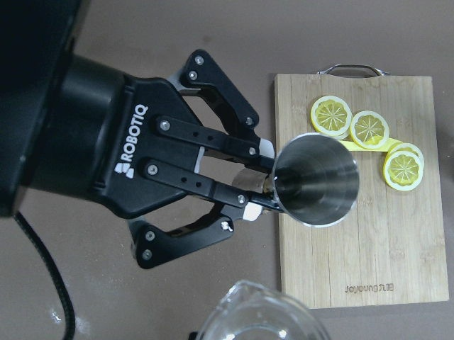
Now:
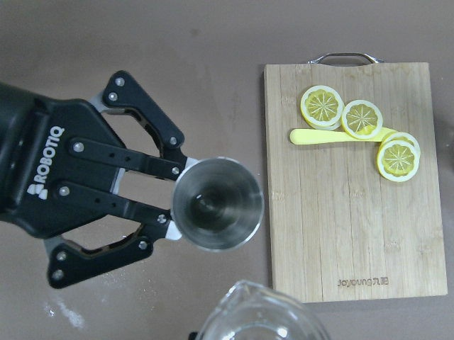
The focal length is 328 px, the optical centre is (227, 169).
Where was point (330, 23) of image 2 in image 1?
[339, 35]
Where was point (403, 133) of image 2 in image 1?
[408, 144]
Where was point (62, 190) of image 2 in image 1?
moved
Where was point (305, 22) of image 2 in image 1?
[314, 33]
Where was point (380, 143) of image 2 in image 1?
[386, 153]
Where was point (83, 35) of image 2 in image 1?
[95, 39]
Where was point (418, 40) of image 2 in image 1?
[422, 54]
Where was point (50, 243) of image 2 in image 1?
moved
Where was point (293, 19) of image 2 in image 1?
[303, 30]
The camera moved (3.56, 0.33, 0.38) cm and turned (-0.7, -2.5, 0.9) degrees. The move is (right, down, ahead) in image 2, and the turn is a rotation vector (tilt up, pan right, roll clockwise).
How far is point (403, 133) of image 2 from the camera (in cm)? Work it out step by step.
Same point in image 1: (408, 144)
Lens distortion: small
Without the rotation = (408, 144) rotated by (0.7, 2.5, -0.9) degrees = (427, 136)
Shift in x = 427 - 403 = 24 px
Pixels from centre = 427 - 227 = 200 px
Depth = (focal length · move right - pixels from centre · move ahead) / shift = (328 · 3.56 - 200 · 0.38) / 24 = (1167.68 - 76) / 24 = 1091.68 / 24 = 45.5 cm
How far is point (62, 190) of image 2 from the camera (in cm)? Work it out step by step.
Same point in image 1: it moved, so can't triangulate
Depth by eye ≈ 18.1 cm
